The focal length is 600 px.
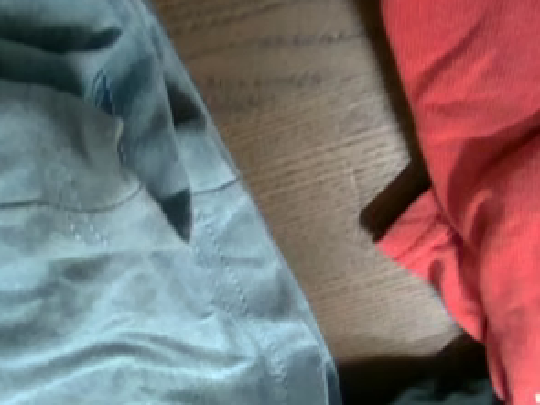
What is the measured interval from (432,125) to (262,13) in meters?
0.049

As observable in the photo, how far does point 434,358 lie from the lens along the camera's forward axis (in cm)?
22.6

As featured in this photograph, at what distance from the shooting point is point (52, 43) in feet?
0.429

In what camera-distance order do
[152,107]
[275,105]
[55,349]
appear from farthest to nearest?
[55,349] > [275,105] > [152,107]

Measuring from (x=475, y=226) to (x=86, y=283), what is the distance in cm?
11.0

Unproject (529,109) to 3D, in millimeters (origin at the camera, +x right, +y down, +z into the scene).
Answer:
(57, -21, 143)

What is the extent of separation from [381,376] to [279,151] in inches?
4.27

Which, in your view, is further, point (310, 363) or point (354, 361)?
point (354, 361)

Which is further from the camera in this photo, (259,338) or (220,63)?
(259,338)

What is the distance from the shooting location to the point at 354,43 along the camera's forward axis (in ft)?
0.500

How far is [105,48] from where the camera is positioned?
0.428 feet

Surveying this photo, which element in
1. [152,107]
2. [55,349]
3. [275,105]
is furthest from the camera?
[55,349]

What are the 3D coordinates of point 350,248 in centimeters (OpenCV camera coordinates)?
(2.4, 1.5, 19.0)

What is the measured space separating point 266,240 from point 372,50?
0.199ft

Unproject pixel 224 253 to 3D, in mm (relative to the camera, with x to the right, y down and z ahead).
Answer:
(-14, 16, 179)

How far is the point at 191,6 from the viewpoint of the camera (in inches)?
5.53

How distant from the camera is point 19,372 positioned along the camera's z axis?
0.189 meters

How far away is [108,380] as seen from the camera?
0.200 m

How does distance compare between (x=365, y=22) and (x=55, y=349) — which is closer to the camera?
(x=365, y=22)

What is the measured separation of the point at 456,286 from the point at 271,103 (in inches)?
3.34

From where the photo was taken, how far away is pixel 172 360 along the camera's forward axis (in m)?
0.198

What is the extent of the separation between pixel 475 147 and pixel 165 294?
9.5 cm

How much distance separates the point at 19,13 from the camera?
0.419ft
